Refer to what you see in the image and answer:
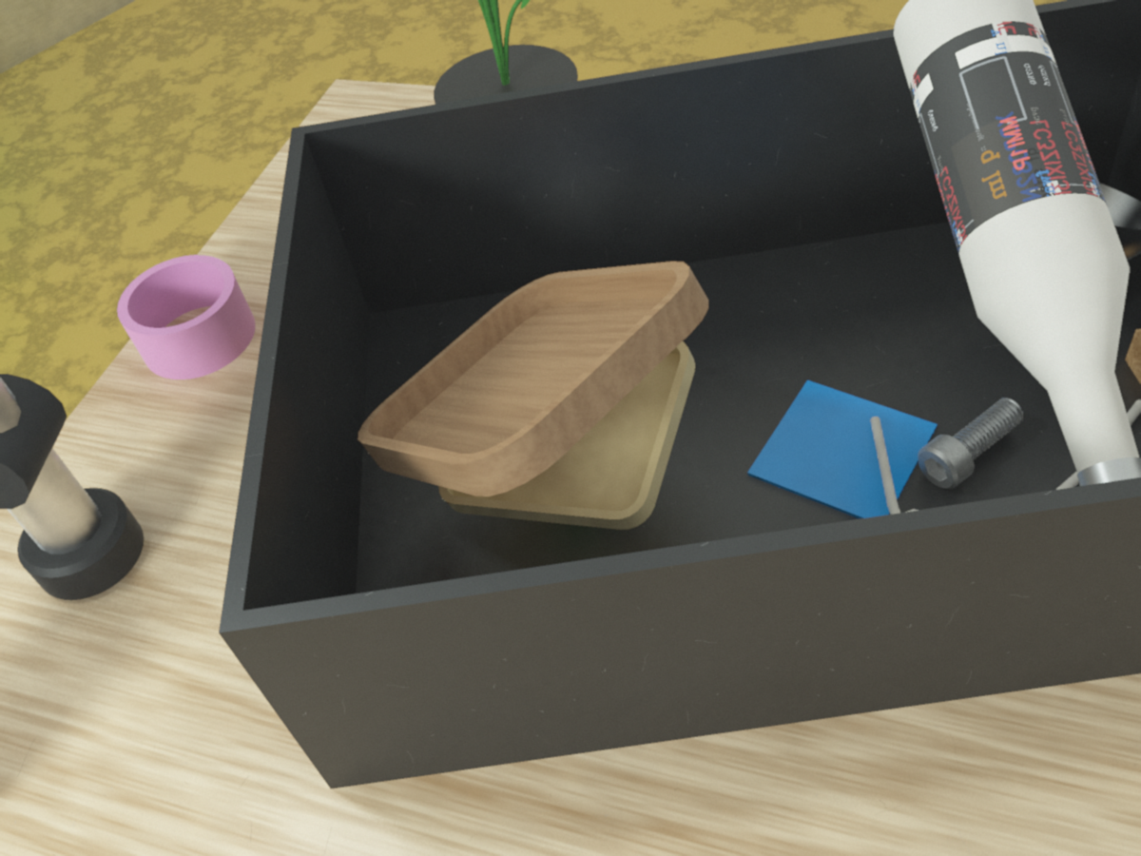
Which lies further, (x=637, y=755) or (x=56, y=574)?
(x=56, y=574)

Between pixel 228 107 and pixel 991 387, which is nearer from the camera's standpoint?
pixel 991 387

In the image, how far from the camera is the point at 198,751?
24.91 inches

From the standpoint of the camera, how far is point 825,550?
0.475 metres

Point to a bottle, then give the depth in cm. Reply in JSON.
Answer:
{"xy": [1025, 210], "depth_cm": 55.1}

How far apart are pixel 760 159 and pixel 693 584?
0.411m

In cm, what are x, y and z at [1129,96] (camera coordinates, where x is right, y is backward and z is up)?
(39.9, -77.7, 23.7)

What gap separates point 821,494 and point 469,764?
0.897 ft

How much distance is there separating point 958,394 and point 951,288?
0.106 m

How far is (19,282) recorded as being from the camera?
2016 mm

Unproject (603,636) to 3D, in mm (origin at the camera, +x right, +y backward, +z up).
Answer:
(15, -512, -98)

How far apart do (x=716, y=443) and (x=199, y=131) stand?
6.217 ft

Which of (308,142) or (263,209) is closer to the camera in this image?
(308,142)

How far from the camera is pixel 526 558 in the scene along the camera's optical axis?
0.689 metres

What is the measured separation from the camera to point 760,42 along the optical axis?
2236mm

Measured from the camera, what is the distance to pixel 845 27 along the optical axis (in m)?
2.232

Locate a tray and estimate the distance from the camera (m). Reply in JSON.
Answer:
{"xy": [531, 374], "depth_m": 0.629}

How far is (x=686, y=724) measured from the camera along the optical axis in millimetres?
587

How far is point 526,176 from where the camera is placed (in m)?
0.781
